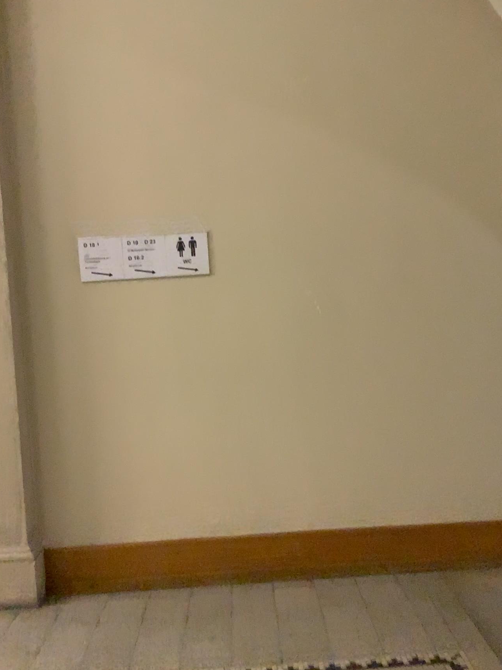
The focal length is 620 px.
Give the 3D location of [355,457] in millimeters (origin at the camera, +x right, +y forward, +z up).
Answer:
(522, 3127, -608)

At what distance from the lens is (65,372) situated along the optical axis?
308 cm

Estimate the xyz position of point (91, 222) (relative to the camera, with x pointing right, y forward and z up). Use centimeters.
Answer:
(-78, 302, 55)

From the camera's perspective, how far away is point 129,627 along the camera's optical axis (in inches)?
107

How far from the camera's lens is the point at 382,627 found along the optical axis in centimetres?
265

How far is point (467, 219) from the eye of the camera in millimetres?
3042

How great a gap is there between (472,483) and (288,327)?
1209 millimetres

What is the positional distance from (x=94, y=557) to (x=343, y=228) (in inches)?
80.2

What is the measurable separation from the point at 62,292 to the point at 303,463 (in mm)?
1455

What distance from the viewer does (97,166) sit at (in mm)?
3000

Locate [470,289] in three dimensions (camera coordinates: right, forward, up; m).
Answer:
(1.08, 3.06, 0.22)

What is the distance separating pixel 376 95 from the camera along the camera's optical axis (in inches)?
118

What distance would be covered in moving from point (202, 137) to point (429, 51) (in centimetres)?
117

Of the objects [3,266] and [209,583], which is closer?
[3,266]

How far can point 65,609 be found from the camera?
2.93 m

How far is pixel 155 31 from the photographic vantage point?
9.71ft

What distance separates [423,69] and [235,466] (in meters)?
2.15

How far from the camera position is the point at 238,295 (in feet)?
10.0

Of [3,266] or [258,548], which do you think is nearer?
[3,266]

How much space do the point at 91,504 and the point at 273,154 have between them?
194 cm
